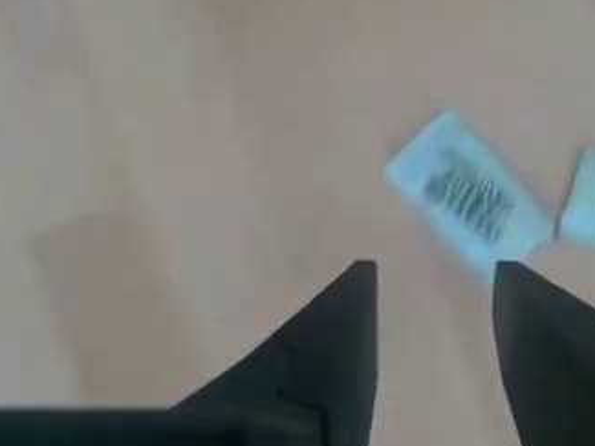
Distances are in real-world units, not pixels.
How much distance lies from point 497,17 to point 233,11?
0.328 ft

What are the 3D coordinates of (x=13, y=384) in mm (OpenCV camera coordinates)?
(-103, 59, 233)

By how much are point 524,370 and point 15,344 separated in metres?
0.203

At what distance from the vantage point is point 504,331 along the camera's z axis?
0.095 meters

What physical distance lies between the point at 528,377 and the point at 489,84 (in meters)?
0.156

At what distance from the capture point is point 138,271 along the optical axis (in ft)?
0.751

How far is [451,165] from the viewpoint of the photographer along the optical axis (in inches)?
8.53

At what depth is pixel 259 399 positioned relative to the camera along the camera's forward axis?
0.204 feet

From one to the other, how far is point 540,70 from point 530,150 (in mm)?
31

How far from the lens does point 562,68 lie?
21.3cm

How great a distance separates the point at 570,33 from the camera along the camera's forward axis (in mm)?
212

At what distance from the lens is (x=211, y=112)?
0.227m

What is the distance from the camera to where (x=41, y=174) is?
0.233m

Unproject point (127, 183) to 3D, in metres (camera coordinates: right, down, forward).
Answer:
(-0.062, -0.015, 0.230)

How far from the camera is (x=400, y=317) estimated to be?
0.219m

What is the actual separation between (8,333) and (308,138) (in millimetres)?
132

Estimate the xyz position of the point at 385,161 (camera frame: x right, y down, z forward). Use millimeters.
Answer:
(33, -23, 220)
